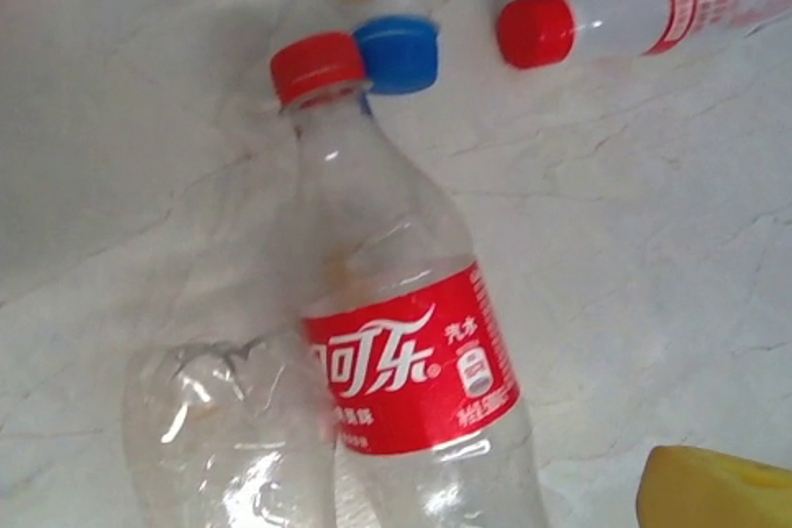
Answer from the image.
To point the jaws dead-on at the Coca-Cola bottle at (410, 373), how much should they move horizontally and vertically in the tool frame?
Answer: It's 0.030 metres right and 0.051 metres down.
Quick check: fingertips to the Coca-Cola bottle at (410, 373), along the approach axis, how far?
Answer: 0.091 metres more.
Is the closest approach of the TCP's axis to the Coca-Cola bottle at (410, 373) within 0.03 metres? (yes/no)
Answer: No.
